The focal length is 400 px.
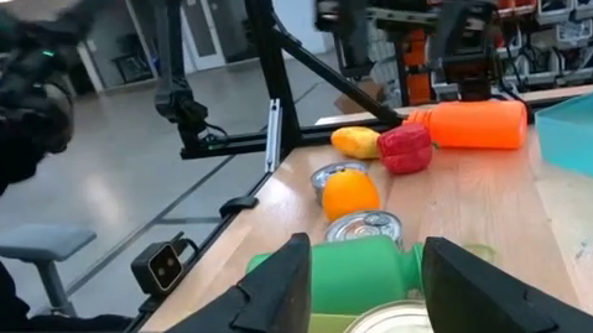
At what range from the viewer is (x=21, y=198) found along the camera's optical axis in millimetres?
3767

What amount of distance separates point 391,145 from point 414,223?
146mm

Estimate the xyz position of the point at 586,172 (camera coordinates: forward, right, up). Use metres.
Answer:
(0.474, 0.366, -0.007)

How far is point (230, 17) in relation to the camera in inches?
207.10

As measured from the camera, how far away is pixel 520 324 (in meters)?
0.06

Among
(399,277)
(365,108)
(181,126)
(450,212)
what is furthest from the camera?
(181,126)

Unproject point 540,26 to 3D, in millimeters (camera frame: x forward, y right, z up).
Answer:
(1915, 1216, 698)

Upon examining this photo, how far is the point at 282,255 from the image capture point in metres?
0.09

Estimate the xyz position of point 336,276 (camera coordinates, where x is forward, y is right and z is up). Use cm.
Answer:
(32.8, 3.3, -9.2)

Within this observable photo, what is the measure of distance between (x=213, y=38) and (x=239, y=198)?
5130mm

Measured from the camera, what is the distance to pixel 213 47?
541.1cm

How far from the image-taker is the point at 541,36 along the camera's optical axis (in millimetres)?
1943

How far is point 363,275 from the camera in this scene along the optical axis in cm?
32.3

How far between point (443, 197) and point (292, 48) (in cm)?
39.2

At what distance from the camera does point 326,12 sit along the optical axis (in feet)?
1.41

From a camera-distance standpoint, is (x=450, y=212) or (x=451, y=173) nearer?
(x=450, y=212)

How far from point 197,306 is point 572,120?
1.812ft

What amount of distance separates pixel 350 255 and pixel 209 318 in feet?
0.94

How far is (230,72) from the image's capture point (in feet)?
17.83

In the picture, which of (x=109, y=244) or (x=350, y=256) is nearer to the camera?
(x=350, y=256)

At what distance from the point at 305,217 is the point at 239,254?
104mm

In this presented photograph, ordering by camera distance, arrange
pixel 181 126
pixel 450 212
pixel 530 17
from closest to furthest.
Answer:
pixel 450 212 → pixel 181 126 → pixel 530 17

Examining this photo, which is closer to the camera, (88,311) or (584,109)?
(584,109)
